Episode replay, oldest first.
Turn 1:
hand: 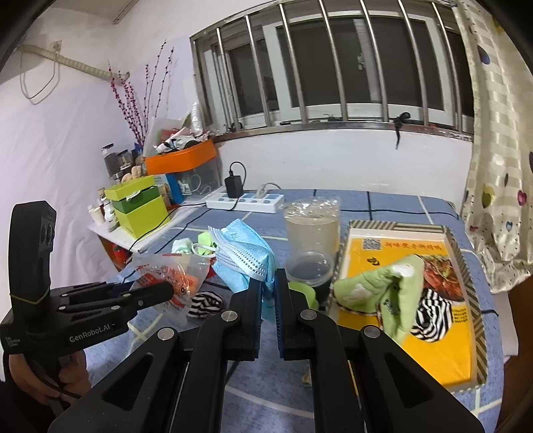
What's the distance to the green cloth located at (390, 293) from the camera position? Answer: 9.0 in.
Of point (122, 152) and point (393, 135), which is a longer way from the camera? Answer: Point (122, 152).
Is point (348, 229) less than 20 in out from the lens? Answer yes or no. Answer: Yes.
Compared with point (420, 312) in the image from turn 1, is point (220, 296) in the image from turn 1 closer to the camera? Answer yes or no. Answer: No.
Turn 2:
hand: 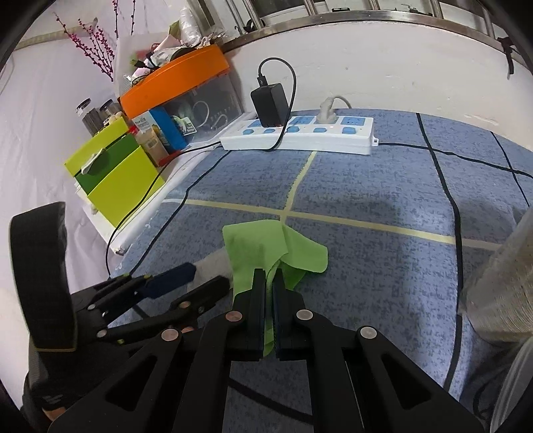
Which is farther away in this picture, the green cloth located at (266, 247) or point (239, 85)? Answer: Point (239, 85).
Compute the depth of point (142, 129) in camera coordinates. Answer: 17.1 in.
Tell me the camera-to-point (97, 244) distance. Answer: 30.1 in.
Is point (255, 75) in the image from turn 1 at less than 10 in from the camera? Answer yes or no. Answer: No.
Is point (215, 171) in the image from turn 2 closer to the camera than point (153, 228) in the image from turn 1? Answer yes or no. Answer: Yes.
